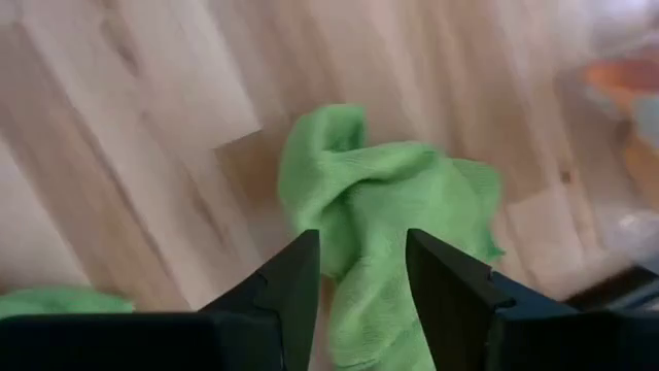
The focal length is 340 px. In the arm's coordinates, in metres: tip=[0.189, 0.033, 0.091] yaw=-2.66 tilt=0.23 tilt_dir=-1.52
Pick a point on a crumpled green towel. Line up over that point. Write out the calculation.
Crumpled green towel: at (381, 201)
Going straight down, the gripper lands at: (346, 207)
Offset right in the picture ≈ 0.017 m
Offset up in the picture ≈ 0.002 m
Picture right, in the arm's axes = (cos(yaw), sin(yaw)) = (cos(-2.66), sin(-2.66)) = (-0.886, -0.463)
Picture up, in the arm's axes = (-sin(yaw), cos(yaw)) = (0.463, -0.886)
Move = offset right × picture right + offset up × picture up = 0.017 × (-0.886, -0.463) + 0.002 × (0.463, -0.886) = (-0.014, -0.010) m
New position = tip + move = (0.189, 0.033) + (-0.014, -0.010) = (0.175, 0.023) m
Length of the move = √((-0.014)² + (-0.010)²) = 0.017 m
Lined up before the move (within 0.02 m)? 0.017 < 0.02, so yes
